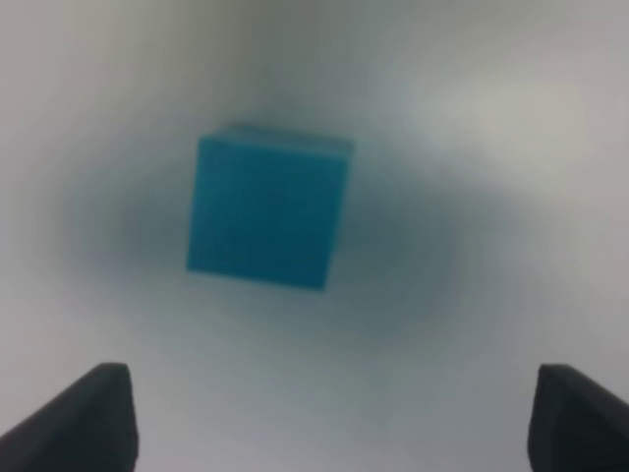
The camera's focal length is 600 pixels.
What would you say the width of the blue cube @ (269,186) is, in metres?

0.05

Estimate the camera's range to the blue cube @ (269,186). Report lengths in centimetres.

19

